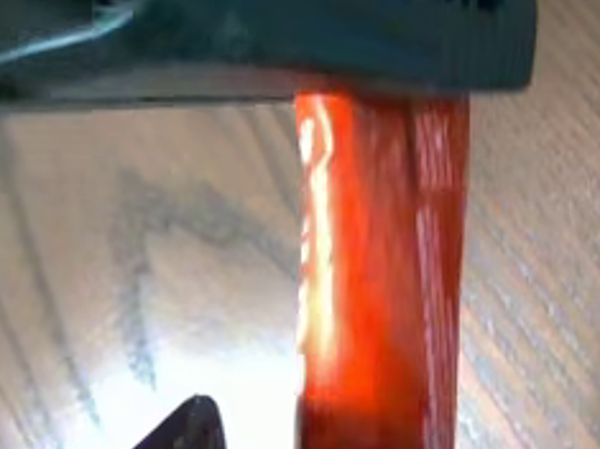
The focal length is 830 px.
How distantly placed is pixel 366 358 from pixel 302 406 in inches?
0.41

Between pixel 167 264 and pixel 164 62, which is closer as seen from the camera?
pixel 164 62

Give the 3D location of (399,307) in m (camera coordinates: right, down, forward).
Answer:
(0.012, 0.010, 0.097)

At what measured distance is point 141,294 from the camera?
0.820 feet

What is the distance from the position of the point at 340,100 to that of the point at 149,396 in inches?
6.84

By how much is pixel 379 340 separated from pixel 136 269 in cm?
16.5

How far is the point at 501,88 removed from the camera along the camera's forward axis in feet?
0.349

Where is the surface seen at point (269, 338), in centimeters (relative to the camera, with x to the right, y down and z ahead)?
(-0.7, 3.1, 23.8)

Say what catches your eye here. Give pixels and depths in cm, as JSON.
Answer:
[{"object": "red packet", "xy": [381, 276], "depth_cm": 9.6}]

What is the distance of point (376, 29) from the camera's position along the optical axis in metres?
0.074

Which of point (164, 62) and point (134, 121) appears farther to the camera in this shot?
point (134, 121)

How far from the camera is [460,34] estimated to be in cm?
9.3

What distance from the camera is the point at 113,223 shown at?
255mm

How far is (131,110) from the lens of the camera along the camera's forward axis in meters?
0.257

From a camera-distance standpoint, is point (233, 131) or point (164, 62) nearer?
point (164, 62)

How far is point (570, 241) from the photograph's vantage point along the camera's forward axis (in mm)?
216

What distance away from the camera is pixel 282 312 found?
237 mm
